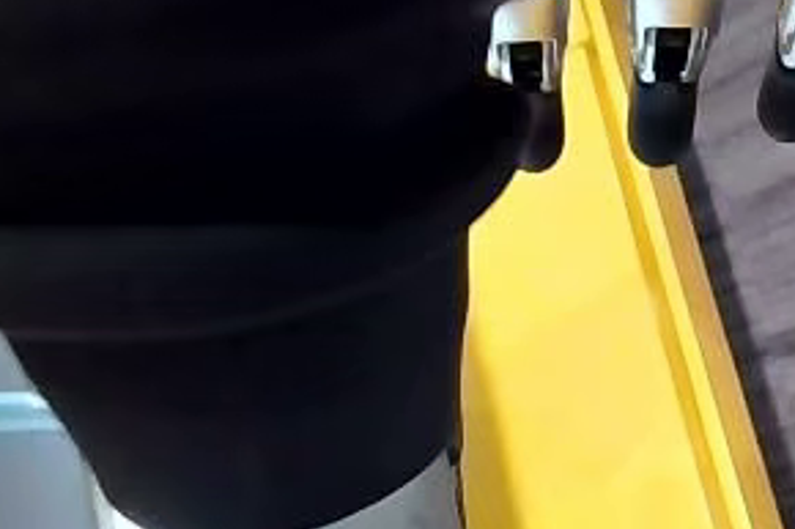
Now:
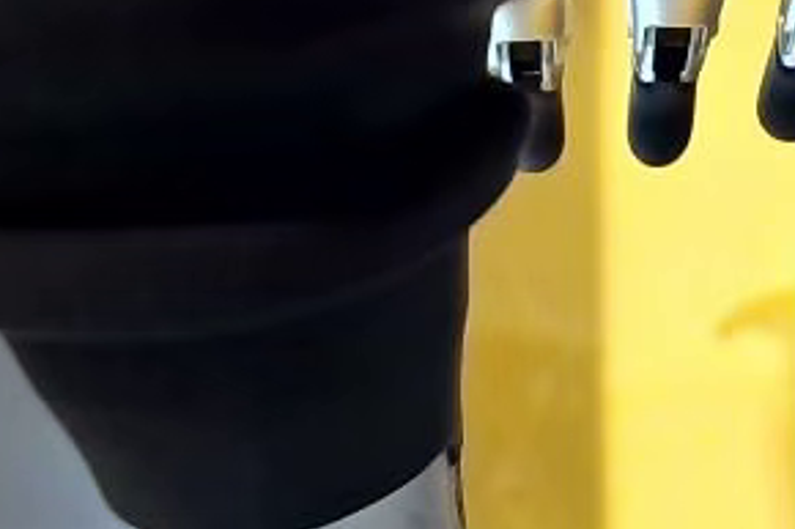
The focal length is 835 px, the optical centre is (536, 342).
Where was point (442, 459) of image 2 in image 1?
on the gripper
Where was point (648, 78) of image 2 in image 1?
on the gripper
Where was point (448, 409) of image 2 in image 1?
on the gripper
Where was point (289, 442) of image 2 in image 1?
on the gripper
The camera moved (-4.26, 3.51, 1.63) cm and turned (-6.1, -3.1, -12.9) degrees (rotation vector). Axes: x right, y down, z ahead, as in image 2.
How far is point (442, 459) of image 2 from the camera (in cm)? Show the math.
Same point in image 1: it moves with the camera, so can't triangulate
Depth ≈ 7.3 cm
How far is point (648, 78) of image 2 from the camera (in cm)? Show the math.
Same point in image 1: it moves with the camera, so can't triangulate
Depth ≈ 17.8 cm
